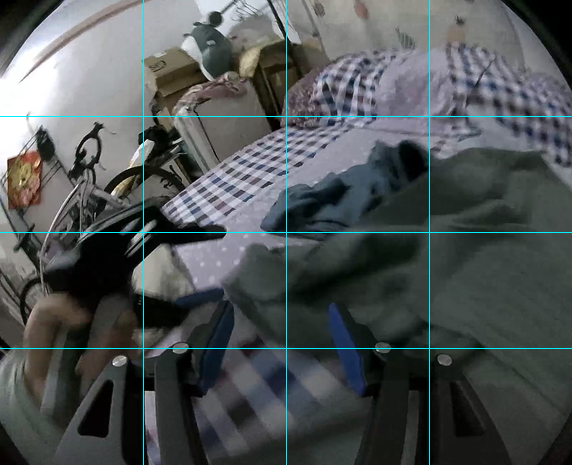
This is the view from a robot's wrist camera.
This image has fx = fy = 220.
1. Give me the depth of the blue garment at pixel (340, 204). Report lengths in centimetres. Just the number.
28.1
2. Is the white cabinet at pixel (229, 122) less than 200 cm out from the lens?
yep
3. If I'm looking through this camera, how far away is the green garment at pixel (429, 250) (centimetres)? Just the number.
16.2
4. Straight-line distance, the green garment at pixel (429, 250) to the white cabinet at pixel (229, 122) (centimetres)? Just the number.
104.1
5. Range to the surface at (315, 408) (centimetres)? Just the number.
14.2
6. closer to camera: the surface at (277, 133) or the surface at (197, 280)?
surface at (197, 280)
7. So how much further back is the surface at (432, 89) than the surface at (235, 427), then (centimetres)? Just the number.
18.9
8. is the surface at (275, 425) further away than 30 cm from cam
nope
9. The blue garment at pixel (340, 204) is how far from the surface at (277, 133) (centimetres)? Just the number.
53.3
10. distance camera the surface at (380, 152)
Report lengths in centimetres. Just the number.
19.9
